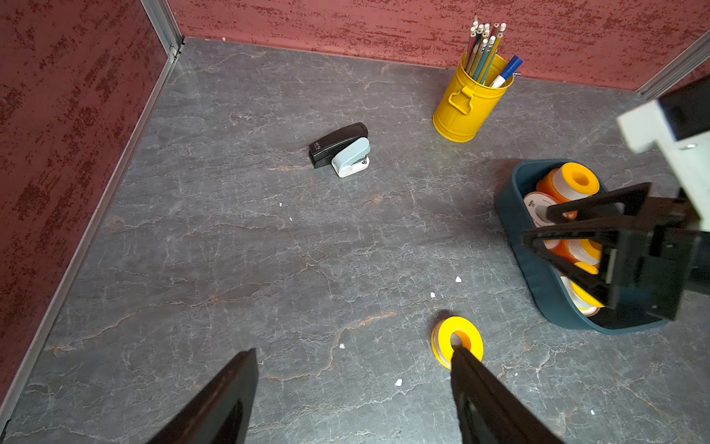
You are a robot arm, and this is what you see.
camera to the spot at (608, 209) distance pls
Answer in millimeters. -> 259
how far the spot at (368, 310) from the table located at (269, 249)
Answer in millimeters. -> 160
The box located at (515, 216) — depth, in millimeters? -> 377
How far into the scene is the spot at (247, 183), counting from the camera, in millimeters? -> 396
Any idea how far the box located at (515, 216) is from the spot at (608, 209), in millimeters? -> 120
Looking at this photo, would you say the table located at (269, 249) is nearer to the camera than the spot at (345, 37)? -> Yes.
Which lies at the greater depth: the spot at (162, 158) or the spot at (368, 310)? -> spot at (162, 158)
